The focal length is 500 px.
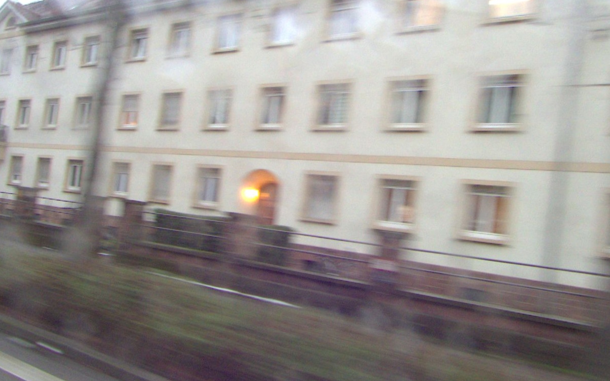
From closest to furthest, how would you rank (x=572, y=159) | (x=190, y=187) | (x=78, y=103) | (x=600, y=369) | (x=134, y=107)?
(x=600, y=369) < (x=572, y=159) < (x=190, y=187) < (x=134, y=107) < (x=78, y=103)

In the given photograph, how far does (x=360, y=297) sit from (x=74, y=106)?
2172 centimetres

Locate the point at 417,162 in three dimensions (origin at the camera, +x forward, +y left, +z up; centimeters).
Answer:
(1514, -340, 81)

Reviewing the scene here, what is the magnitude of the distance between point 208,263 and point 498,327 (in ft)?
20.5

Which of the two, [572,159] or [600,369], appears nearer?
[600,369]

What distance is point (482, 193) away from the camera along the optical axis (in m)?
14.1

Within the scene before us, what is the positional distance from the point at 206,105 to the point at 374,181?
324 inches

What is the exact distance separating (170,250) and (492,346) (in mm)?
7409

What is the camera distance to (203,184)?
20344 millimetres

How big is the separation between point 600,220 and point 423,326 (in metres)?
6.92

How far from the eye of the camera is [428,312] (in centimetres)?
820

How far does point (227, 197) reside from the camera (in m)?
19.2

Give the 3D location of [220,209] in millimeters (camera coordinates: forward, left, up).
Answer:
(19294, 3235, -721)

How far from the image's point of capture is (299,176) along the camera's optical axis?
57.3 feet

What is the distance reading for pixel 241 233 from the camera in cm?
1070

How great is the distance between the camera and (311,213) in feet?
56.5

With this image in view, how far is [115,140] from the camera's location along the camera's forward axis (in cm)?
2353

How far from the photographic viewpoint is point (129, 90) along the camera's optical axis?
23.4 metres

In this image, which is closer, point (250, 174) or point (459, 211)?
point (459, 211)

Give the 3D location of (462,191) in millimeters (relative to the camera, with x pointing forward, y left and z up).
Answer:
(14239, -4514, -33)

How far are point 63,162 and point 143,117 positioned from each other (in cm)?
609

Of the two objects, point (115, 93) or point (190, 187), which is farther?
point (190, 187)

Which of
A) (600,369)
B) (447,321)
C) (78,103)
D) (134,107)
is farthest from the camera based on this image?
(78,103)
